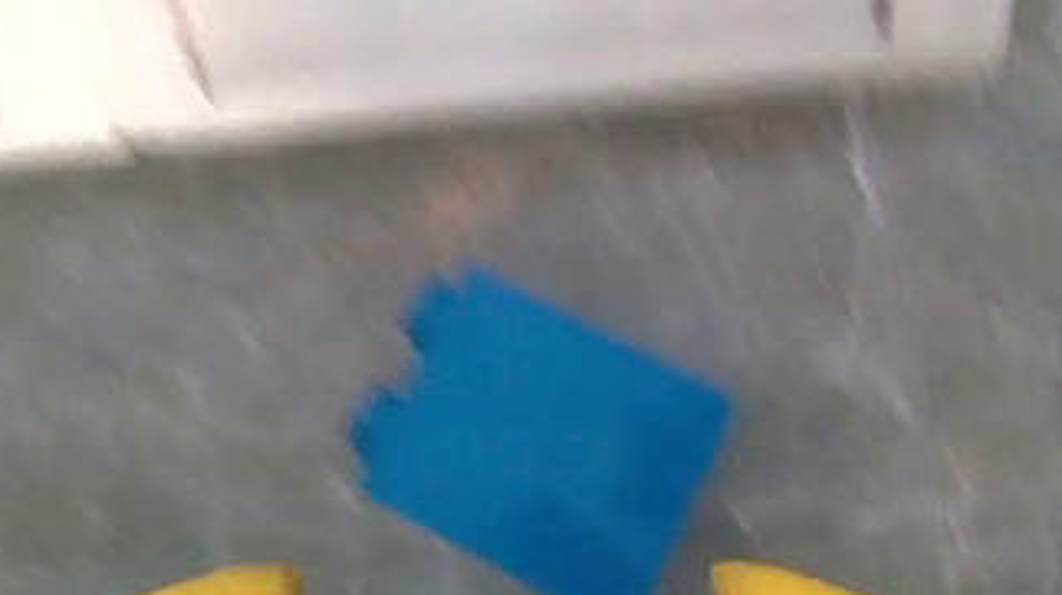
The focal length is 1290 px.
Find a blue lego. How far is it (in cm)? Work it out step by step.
Location: (544, 445)
Opposite edges: (412, 380), (681, 517)
Span in pixels = √((681 − 412)² + (517 − 380)²) = 302 px
Real span ≈ 3.8 cm
Distance from the camera = focal length × real span / span in pixels = 1290 × 3.8 / 302 = 16.2 cm
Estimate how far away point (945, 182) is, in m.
0.190
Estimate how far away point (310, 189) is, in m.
0.206
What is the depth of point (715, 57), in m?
0.167
